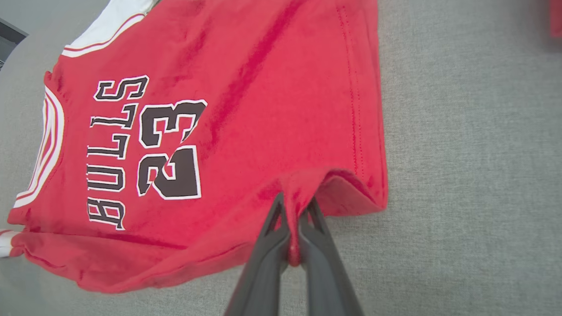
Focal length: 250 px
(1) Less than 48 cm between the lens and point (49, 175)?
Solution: yes
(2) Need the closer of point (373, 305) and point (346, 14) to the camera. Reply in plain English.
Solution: I'd say point (373, 305).
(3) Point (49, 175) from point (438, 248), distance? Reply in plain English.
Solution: Around 37.1 cm.
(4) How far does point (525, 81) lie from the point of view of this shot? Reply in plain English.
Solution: Its depth is about 13.5 cm.
